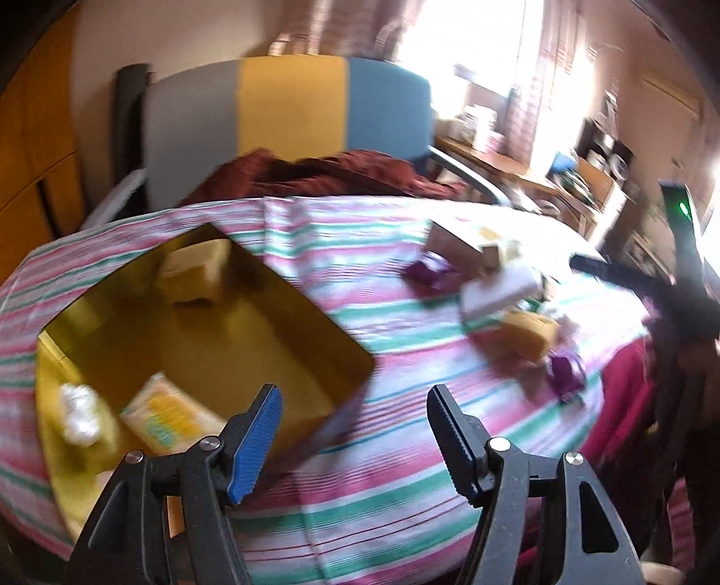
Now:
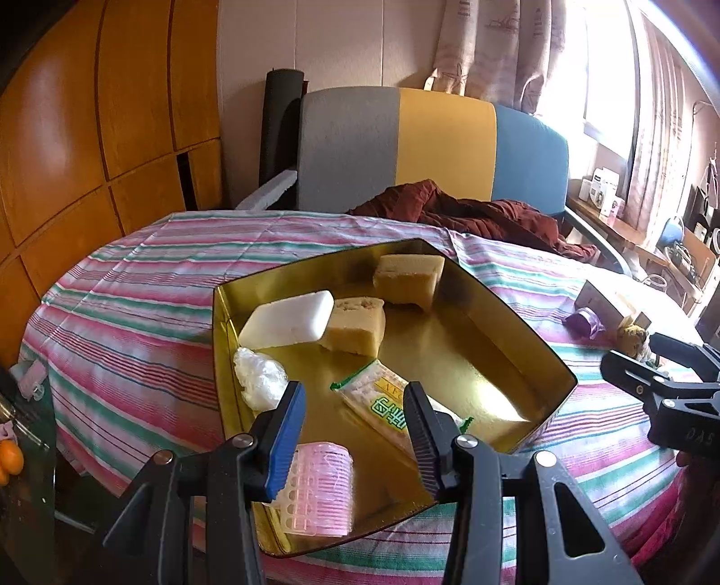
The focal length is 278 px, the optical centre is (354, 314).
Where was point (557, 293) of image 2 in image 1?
[397, 240]
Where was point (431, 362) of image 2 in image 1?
[216, 361]
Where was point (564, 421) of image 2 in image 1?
[393, 403]
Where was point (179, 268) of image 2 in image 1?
[32, 313]
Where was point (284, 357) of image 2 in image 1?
[97, 386]
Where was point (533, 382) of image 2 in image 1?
[338, 363]
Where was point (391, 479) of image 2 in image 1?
hidden
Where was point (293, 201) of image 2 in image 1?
[143, 200]
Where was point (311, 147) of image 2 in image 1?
[155, 141]
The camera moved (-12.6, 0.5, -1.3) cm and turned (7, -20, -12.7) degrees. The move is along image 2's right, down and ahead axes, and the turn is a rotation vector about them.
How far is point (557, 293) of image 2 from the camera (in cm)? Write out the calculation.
Same point in image 1: (397, 240)
Lens distortion: too large to triangulate
Depth by eye ≈ 37.2 cm
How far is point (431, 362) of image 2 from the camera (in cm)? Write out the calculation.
Same point in image 1: (216, 361)
Lens distortion: too large to triangulate
Depth by eye ≈ 26.5 cm
